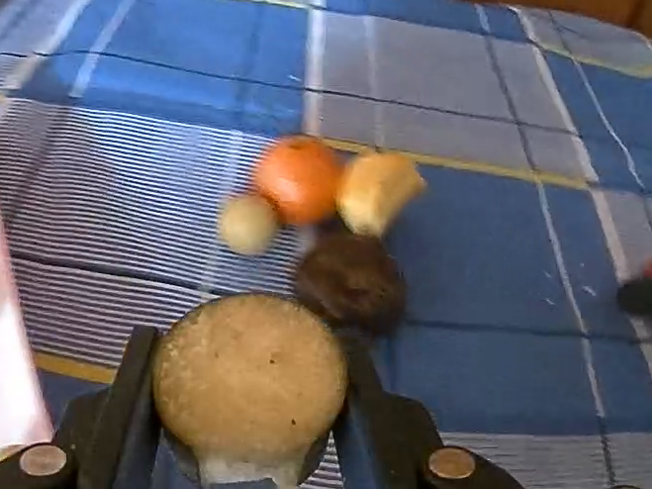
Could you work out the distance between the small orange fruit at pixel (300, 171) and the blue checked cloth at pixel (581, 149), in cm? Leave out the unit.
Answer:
20.5
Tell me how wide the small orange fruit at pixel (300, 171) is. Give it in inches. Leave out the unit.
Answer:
1.6
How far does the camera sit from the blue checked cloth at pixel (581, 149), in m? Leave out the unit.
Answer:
0.342
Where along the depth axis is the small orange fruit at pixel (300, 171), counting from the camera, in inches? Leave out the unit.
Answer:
10.4
